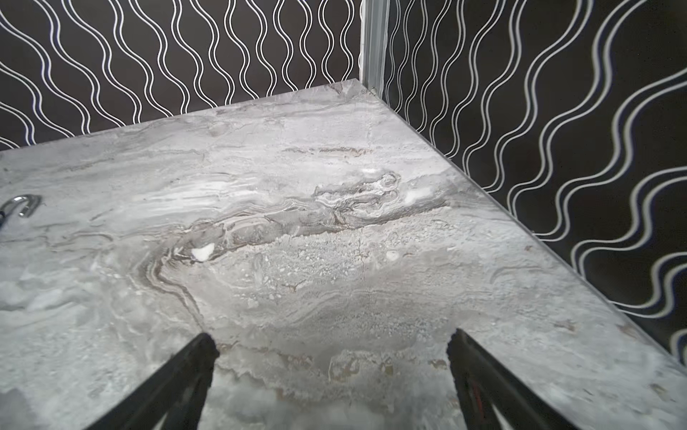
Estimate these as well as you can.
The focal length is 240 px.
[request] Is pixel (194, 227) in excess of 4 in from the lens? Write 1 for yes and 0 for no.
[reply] 1
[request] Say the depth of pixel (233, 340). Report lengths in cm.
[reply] Roughly 17.6 cm.
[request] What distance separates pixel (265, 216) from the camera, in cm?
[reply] Around 25.6 cm.
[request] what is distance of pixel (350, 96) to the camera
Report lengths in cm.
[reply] Close to 44.0 cm.
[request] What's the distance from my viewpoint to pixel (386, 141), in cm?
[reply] Close to 33.8 cm.
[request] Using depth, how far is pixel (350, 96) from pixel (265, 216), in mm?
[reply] My estimate is 292 mm.
